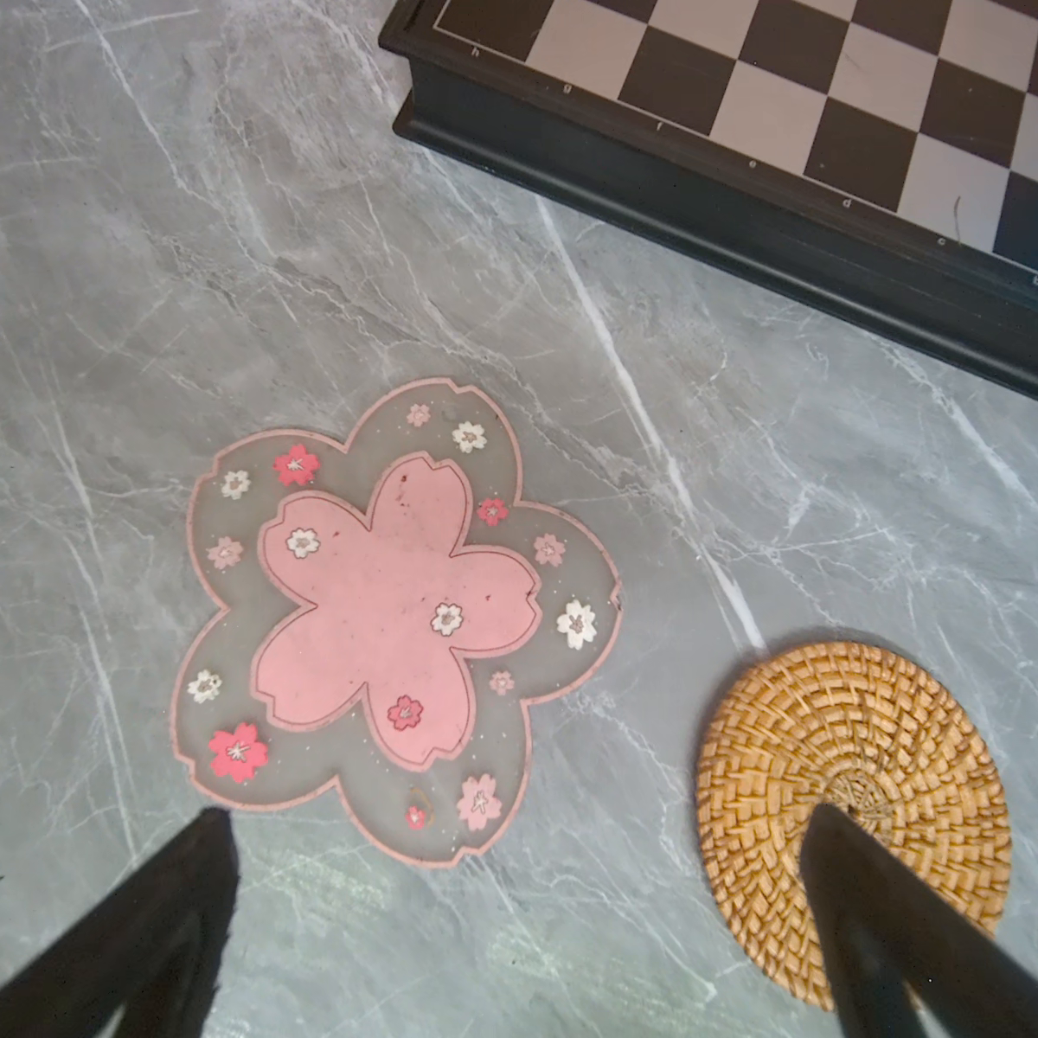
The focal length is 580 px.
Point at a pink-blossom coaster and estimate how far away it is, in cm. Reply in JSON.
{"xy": [396, 620], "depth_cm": 20.2}
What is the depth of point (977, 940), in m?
0.065
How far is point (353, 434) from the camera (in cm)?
21.5
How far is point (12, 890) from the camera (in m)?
0.179
